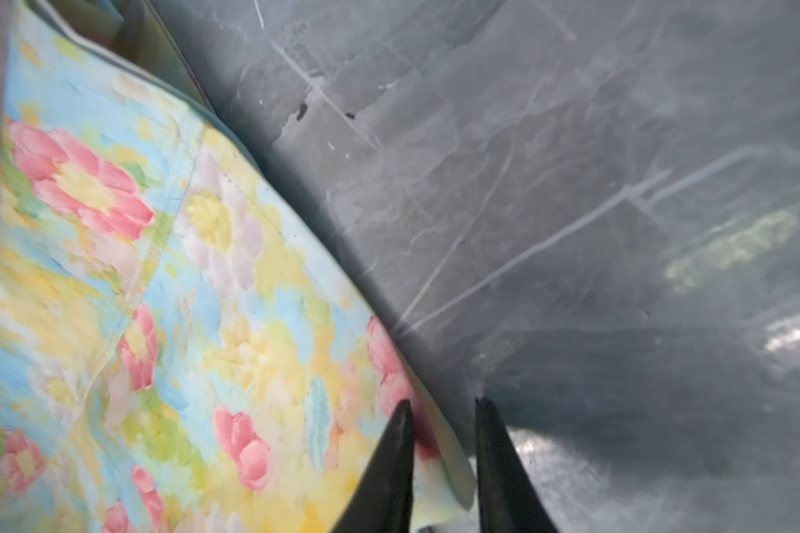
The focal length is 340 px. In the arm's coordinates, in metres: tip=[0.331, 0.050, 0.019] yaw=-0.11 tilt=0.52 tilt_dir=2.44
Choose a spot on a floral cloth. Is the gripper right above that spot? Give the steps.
Floral cloth: at (194, 378)
Spot straight below the gripper: (459, 398)
Error right in the image ≈ -0.114 m
Error up in the image ≈ -0.018 m, ignoring height (the point only appears above the landing spot because of the viewpoint)
Image right, in the arm's axes = (cos(yaw), sin(yaw)) = (cos(-0.11), sin(-0.11)) = (0.994, -0.110)
Image up, in the arm's axes = (-sin(yaw), cos(yaw)) = (0.110, 0.994)
Move = error right × image right + error up × image up = -0.114 × (0.994, -0.110) + (-0.018) × (0.110, 0.994) = (-0.115, -0.005) m
Target = tip + move = (0.331, 0.050) + (-0.115, -0.005) = (0.216, 0.045) m
Distance to move = √((-0.115)² + (-0.005)²) = 0.115 m
Lined up (within 0.02 m)? 0.115 ≥ 0.02, so no
